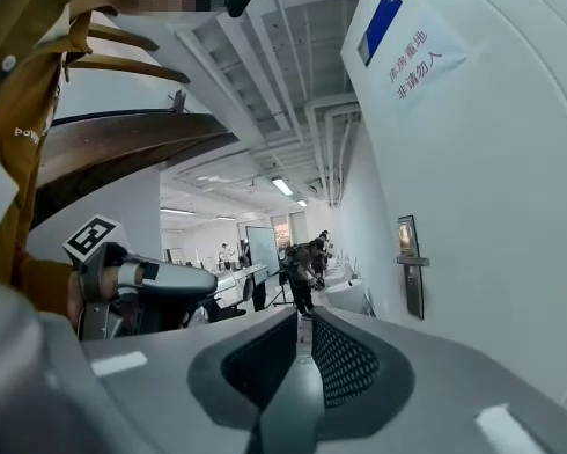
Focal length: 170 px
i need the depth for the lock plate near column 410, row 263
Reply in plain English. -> The lock plate near column 410, row 263 appears at a camera distance of 44.6 cm.
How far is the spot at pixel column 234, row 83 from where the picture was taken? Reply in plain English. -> In this image, the depth of the spot at pixel column 234, row 83 is roughly 122.5 cm.
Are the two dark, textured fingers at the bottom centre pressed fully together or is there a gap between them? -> There is a gap between the two fingers.
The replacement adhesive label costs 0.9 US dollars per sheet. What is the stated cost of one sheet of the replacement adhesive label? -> The stated cost is 0.9 US dollars per sheet.
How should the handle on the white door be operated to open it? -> Grip it and press down gently.
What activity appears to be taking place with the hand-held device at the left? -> A person in a mustard-coloured garment appears to be operating a hand-held gripper device near a doorway.
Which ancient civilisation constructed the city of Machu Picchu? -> The Inca civilisation constructed Machu Picchu.
